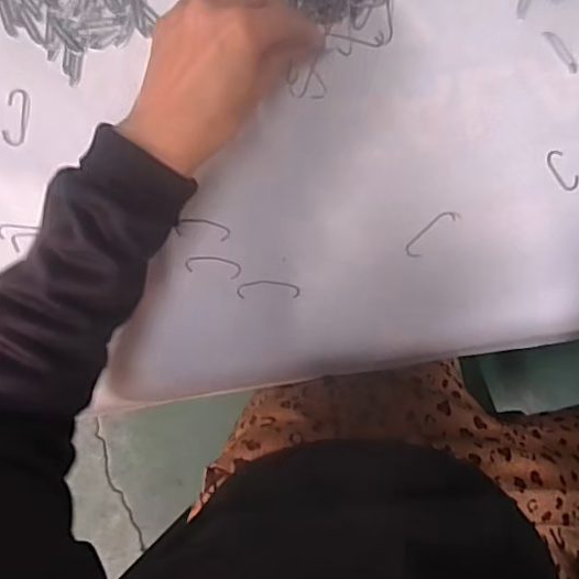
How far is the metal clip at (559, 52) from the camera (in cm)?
40.6
